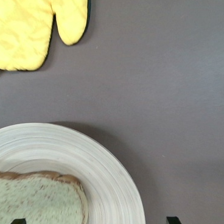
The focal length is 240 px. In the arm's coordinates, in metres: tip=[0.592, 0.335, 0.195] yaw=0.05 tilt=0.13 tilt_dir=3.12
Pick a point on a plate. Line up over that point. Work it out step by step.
Plate: at (113, 190)
Spot straight below the gripper: (118, 168)
Offset right in the picture ≈ -0.008 m
Offset up in the picture ≈ -0.035 m
Picture right, in the arm's axes = (cos(yaw), sin(yaw)) = (cos(0.05), sin(0.05)) = (0.999, 0.050)
Picture up, in the arm's axes = (-sin(yaw), cos(yaw)) = (-0.050, 0.999)
Move = offset right * picture right + offset up * picture up = -0.008 * (0.999, 0.050) + (-0.035) * (-0.050, 0.999) = (-0.006, -0.035) m
New position = tip + move = (0.592, 0.335) + (-0.006, -0.035) = (0.586, 0.300) m
Length of the move = sqrt((-0.006)^2 + (-0.035)^2) = 0.036 m
Lined up before moving (within 0.02 m)? 0.036 >= 0.02, so no
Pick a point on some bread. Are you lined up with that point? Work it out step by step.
Bread: at (35, 206)
Spot straight below the gripper: (118, 168)
Offset right in the picture ≈ -0.123 m
Offset up in the picture ≈ -0.061 m
Picture right, in the arm's axes = (cos(yaw), sin(yaw)) = (cos(0.05), sin(0.05)) = (0.999, 0.050)
Picture up, in the arm's axes = (-sin(yaw), cos(yaw)) = (-0.050, 0.999)
Move = offset right * picture right + offset up * picture up = -0.123 * (0.999, 0.050) + (-0.061) * (-0.050, 0.999) = (-0.120, -0.067) m
New position = tip + move = (0.592, 0.335) + (-0.120, -0.067) = (0.472, 0.268) m
Length of the move = sqrt((-0.120)^2 + (-0.067)^2) = 0.137 m
Lined up (within 0.02 m)? 0.137 >= 0.02, so no
